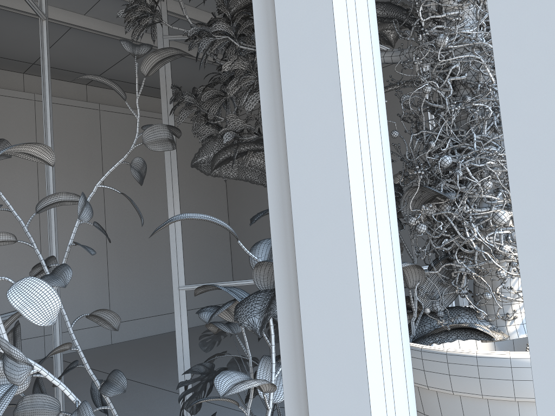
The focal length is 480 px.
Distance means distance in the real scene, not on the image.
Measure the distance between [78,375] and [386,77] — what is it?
563 centimetres

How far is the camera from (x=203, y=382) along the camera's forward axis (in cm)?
164

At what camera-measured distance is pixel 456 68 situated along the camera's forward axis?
106cm

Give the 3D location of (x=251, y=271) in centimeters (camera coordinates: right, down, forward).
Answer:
(-48, 118, 899)

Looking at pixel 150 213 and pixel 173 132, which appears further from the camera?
pixel 150 213

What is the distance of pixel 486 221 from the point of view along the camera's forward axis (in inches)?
37.7

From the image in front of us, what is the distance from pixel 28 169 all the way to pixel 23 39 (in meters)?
1.80

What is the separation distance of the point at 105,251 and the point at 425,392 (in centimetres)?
738

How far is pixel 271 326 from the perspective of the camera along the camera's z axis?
92 cm

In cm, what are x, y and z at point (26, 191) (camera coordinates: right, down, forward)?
(-362, -24, 692)

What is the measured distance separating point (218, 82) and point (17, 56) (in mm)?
6257

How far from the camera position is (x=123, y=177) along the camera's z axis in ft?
26.3

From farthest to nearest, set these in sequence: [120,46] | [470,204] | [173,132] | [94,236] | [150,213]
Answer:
[150,213] > [94,236] > [120,46] > [173,132] > [470,204]

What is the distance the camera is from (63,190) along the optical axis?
729cm

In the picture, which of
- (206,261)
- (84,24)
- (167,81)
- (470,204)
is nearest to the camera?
(470,204)

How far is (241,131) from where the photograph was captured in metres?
1.60

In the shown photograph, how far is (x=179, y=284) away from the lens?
2029 millimetres

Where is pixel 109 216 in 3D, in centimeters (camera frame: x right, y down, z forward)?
(-272, 14, 776)

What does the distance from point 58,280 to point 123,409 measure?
3.60 m

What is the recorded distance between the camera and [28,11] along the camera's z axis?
544 centimetres

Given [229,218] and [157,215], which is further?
[229,218]

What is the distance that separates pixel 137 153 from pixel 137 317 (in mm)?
2761

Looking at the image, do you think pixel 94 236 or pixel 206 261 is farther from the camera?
pixel 206 261
